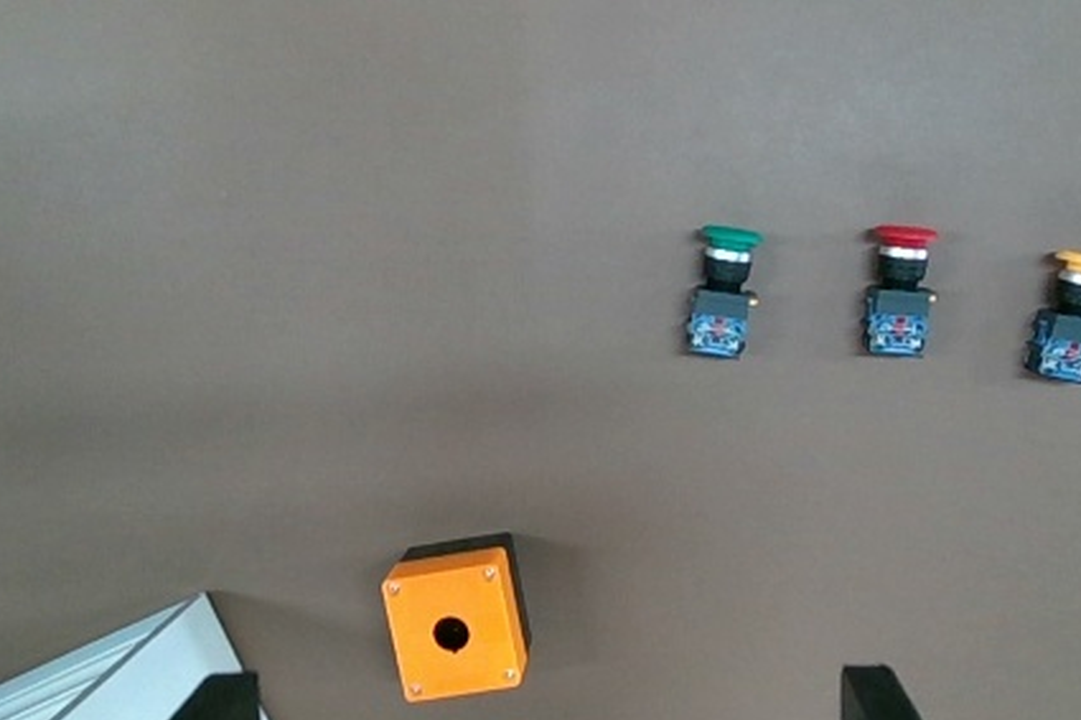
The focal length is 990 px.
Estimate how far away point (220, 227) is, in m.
0.633
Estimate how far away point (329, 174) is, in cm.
62.7
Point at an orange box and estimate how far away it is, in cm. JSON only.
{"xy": [454, 604], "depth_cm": 59.1}
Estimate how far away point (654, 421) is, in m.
0.636
